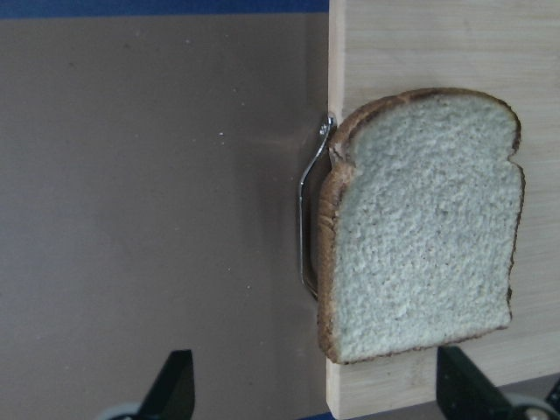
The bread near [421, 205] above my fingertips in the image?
Yes.

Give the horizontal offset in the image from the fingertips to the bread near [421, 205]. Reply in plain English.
The arm's lateral step to align the jaws with the bread near [421, 205] is 55 mm right.

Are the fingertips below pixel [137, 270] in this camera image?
Yes.

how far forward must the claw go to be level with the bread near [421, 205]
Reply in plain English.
In the pointing direction, the distance still to close between the jaws and the bread near [421, 205] is 40 mm.

